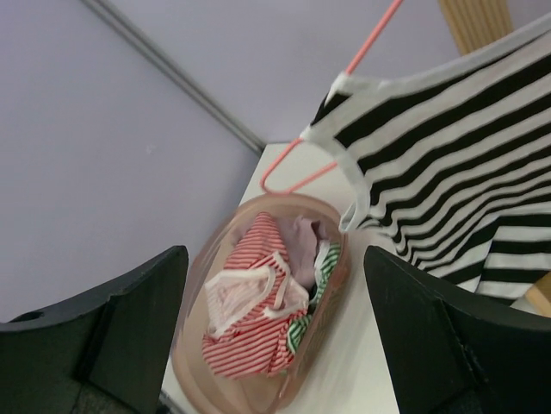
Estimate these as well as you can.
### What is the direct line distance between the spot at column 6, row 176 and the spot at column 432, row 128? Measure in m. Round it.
0.71 metres

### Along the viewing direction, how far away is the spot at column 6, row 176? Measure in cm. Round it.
61 centimetres

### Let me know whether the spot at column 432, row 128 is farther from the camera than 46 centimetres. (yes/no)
no

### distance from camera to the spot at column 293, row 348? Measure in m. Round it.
0.54 metres

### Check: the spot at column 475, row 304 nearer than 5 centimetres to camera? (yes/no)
no

